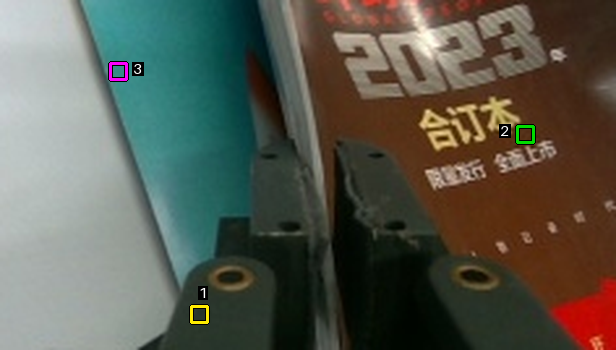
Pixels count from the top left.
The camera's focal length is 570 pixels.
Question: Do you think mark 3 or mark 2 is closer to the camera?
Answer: Mark 3.

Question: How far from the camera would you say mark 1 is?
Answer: 6.3 cm, roughly.

